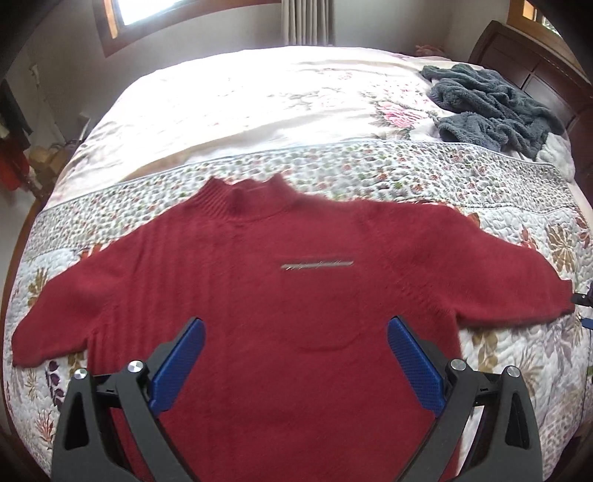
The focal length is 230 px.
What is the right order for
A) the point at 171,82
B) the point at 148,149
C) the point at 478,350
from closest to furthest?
the point at 478,350
the point at 148,149
the point at 171,82

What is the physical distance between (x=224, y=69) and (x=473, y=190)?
0.919m

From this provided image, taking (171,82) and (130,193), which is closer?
(130,193)

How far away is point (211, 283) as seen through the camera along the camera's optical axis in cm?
25.7

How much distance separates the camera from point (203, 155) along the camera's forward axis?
395 millimetres

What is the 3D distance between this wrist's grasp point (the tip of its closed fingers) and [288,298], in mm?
119

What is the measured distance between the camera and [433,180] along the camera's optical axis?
320 mm

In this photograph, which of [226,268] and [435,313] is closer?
[435,313]

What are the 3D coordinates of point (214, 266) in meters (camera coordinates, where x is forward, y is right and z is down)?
(0.269, -0.101, 0.018)

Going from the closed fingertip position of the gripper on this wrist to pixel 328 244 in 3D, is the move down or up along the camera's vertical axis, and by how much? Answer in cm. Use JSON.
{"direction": "up", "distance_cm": 4.4}

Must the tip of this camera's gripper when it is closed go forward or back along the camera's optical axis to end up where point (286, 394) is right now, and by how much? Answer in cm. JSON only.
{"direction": "forward", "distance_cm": 6.4}

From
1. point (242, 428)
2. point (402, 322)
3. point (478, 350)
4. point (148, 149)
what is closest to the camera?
point (402, 322)

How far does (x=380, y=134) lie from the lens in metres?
0.388

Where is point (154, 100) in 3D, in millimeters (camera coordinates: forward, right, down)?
(571, -519, -553)

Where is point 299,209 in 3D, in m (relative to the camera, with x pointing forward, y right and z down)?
(0.312, 0.005, -0.059)

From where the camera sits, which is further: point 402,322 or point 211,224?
point 211,224

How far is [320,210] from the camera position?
0.311 meters

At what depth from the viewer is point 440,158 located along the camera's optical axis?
1.159 ft

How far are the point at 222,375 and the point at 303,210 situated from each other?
23.3 cm

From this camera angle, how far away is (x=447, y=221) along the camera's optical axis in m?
0.259

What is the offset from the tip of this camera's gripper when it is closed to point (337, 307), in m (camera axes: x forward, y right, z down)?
(0.110, 0.045, 0.026)

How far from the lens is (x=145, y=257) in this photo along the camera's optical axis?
276mm

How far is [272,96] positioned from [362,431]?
2.336ft

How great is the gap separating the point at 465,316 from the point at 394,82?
726 millimetres

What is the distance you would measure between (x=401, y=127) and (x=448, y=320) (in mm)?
408

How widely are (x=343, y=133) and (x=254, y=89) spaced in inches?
14.32

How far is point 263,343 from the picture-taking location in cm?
22.2
